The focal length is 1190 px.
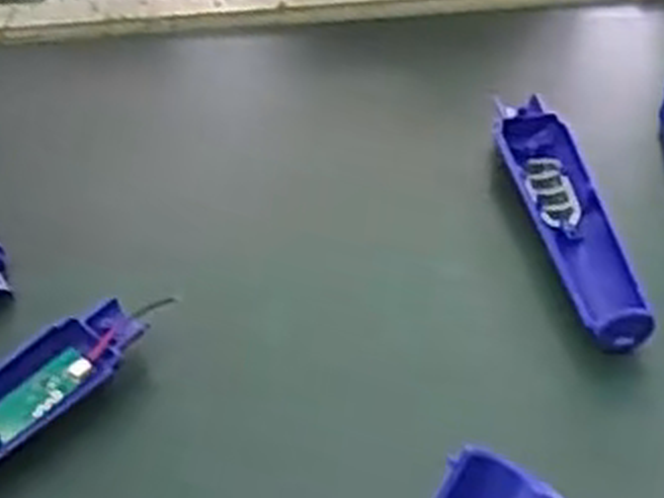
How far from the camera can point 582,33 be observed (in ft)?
2.525

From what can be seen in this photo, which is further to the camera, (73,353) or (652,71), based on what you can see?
(652,71)

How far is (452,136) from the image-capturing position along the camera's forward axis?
31.82 inches

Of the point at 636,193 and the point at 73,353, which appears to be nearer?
the point at 73,353

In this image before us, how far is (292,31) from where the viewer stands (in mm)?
774

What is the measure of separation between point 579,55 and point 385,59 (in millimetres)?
125

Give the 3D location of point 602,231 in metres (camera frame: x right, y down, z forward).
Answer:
(0.132, -0.009, 0.597)

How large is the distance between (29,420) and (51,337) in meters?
0.040

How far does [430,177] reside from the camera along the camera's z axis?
32.02 inches

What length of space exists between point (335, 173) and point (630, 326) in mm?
306

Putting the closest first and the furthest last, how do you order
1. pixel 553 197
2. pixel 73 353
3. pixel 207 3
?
1. pixel 73 353
2. pixel 553 197
3. pixel 207 3

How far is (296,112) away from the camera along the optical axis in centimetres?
79.5

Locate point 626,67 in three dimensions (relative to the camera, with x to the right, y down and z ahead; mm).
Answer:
(187, -116, 767)

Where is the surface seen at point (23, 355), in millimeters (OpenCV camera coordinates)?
(-137, 47, 524)

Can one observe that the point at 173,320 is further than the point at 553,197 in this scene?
No

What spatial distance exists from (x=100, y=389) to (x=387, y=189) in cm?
32.5

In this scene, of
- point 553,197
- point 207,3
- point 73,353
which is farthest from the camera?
point 207,3

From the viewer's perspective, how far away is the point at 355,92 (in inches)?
31.40

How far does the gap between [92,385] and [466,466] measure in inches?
12.25

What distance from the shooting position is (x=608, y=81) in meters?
0.770

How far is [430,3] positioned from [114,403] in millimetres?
351

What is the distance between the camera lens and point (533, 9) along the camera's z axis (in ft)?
2.516

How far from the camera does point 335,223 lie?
813mm
